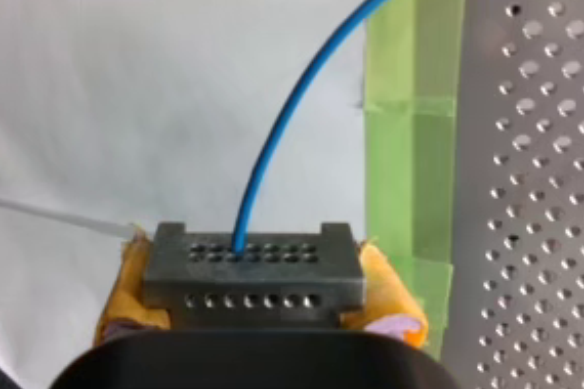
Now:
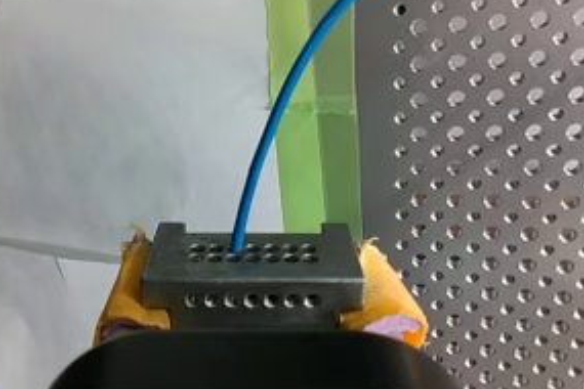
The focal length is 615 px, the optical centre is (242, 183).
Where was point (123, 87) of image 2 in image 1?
[210, 76]
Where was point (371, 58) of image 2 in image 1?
[477, 60]
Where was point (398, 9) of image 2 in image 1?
[512, 9]
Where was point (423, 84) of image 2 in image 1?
[532, 90]
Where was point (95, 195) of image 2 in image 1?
[173, 182]
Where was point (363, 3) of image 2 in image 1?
[474, 1]
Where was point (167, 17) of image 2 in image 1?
[260, 7]
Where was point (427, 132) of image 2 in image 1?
[531, 140]
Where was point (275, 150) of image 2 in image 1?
[362, 149]
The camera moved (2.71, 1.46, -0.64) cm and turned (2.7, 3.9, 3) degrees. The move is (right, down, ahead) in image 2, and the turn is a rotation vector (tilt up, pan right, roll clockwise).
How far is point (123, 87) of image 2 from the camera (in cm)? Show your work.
In image 1: (210, 76)
Lens distortion: small
Corrected for the turn = (210, 76) rotated by (-2.7, -3.9, -3) degrees = (163, 108)
Disparity in x = 163 - 123 = 40 px
Pixels from centre = 163 - 242 = -79 px
Depth = (focal length * move right - pixels from centre * move ahead) / disparity = (615 * 2.71 - (-79) * (-0.64)) / 40 = (1666.65 - 50.56) / 40 = 1616.09 / 40 = 40.4 cm
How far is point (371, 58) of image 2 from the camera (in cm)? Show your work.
In image 1: (477, 60)
Lens distortion: small
Corrected for the turn = (477, 60) rotated by (-2.7, -3.9, -3) degrees = (423, 82)
Disparity in x = 423 - 371 = 52 px
Pixels from centre = 423 - 242 = 181 px
Depth = (focal length * move right - pixels from centre * move ahead) / disparity = (615 * 2.71 - 181 * (-0.64)) / 52 = (1666.65 - (-115.84)) / 52 = 1782.49 / 52 = 34.3 cm
